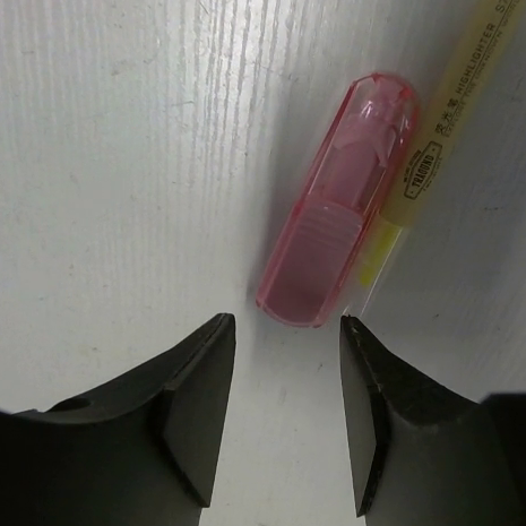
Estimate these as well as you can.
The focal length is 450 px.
1. how far in front of the tool tip is the translucent pink cap near (338, 215), along the approach
A rough figure will do.
The along-axis distance from the fingertips to the translucent pink cap near (338, 215) works out to 19mm.
2. Tell me the sideways distance I'd have to cover to line up with the translucent pink cap near (338, 215). A rough figure will do.
The left/right displacement of the translucent pink cap near (338, 215) relative to the tool tip is 17mm right.
